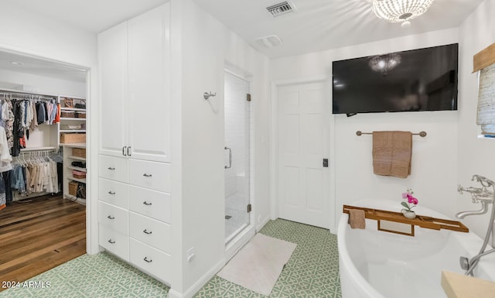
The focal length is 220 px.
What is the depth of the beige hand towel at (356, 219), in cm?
202.3
